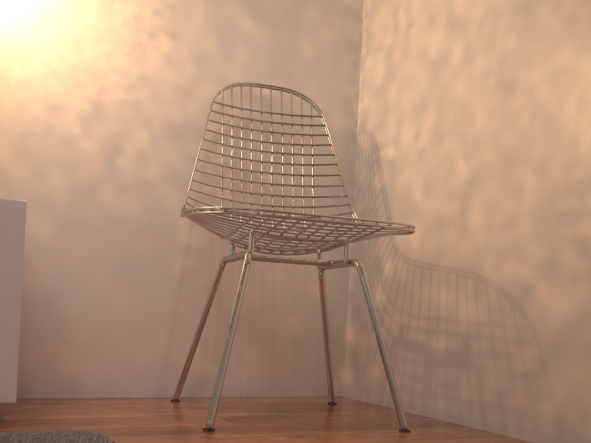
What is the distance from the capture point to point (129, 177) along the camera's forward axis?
1.93 metres

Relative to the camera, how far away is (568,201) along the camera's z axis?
1533mm

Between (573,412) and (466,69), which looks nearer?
(573,412)

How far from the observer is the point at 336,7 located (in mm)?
2297

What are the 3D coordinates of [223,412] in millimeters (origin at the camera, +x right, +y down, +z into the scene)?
(-178, 467, 1699)

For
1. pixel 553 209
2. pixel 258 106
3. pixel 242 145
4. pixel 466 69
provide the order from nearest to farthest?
pixel 553 209, pixel 466 69, pixel 242 145, pixel 258 106

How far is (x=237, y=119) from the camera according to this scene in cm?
210

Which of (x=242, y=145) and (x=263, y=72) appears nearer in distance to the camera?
(x=242, y=145)

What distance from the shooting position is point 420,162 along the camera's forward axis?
199 centimetres

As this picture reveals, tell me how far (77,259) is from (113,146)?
0.32 meters

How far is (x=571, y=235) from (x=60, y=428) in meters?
1.12

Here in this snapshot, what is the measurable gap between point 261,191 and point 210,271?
0.27 m

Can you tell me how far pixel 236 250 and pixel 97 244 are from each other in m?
0.40

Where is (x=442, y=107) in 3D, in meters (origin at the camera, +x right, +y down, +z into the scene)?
(0.39, -0.30, 1.94)

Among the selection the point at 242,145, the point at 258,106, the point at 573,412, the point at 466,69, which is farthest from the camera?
the point at 258,106

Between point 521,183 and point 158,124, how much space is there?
96 centimetres

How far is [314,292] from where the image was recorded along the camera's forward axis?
2172 mm

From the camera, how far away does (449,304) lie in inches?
71.5

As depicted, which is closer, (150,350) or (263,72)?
(150,350)

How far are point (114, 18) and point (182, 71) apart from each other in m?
0.22

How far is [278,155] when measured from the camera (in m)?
2.15

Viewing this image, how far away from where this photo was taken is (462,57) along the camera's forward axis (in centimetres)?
189

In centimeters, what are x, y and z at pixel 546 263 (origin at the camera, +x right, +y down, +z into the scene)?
(54, 9, 156)
